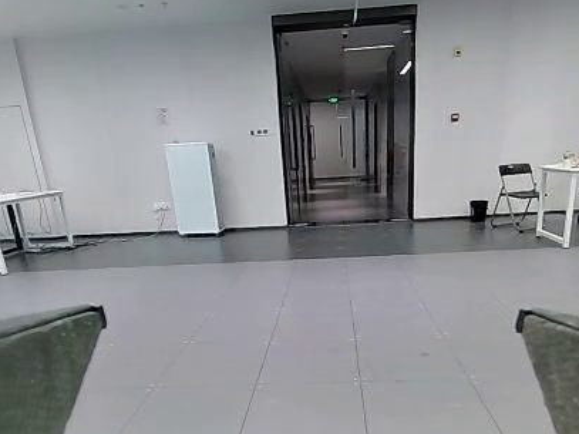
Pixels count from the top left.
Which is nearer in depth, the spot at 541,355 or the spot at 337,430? The spot at 541,355
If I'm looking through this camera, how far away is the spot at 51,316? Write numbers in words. Eight centimetres
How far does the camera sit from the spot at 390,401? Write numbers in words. One hundred sixty-eight centimetres
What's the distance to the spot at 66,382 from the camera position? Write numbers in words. Eight centimetres
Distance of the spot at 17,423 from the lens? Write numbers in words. Six centimetres
